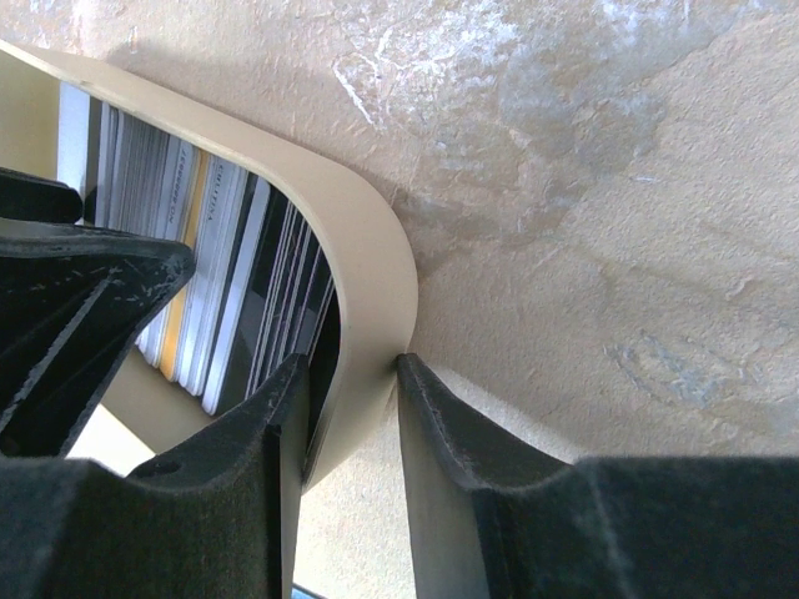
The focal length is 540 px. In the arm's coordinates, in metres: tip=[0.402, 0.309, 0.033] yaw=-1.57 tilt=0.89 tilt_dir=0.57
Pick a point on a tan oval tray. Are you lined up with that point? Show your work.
Tan oval tray: at (4, 100)
Spot straight below the gripper: (389, 348)
Gap right in the picture ≈ -0.150 m
Gap up in the picture ≈ 0.082 m
Picture right, in the arm's axes = (cos(yaw), sin(yaw)) = (cos(-1.57), sin(-1.57)) = (0.001, -1.000)
Picture up, in the arm's axes = (-sin(yaw), cos(yaw)) = (1.000, 0.001)
Move = gap right × picture right + gap up × picture up = -0.150 × (0.001, -1.000) + 0.082 × (1.000, 0.001) = (0.082, 0.150) m
Target = tip + move = (0.402, 0.309) + (0.082, 0.150) = (0.484, 0.459) m
Distance to move = √(0.082² + 0.150²) = 0.171 m
Lined up (within 0.02 m)? 0.171 ≥ 0.02, so no
